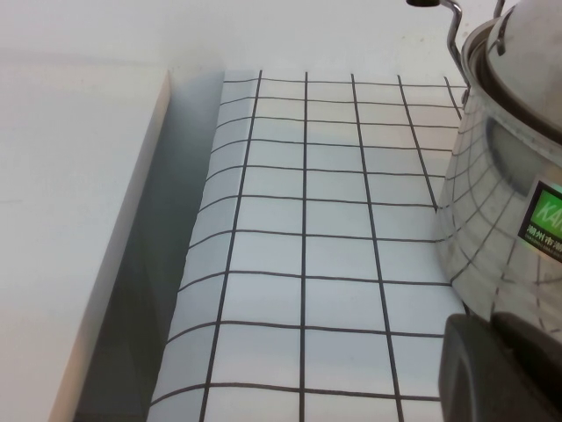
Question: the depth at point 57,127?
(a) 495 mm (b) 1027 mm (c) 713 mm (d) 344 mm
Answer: a

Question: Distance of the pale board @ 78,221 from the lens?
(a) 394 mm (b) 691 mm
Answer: a

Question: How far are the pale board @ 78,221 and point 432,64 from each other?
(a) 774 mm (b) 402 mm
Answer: b

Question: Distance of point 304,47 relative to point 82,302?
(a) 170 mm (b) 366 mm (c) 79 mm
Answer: b

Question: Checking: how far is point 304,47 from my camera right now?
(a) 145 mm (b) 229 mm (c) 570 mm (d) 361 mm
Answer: c

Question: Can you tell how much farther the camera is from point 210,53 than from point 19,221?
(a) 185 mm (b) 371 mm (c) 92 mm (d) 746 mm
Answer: a

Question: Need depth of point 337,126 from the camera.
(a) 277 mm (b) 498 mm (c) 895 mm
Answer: b

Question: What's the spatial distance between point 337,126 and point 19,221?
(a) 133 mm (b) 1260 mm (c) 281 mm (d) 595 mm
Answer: c

